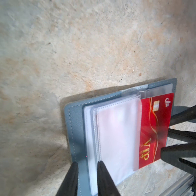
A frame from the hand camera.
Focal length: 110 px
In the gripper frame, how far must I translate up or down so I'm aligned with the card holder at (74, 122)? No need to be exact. 0.03m up.
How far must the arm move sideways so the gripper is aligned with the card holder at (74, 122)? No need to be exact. 0.01m left.
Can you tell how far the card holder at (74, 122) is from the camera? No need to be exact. About 0.09m.
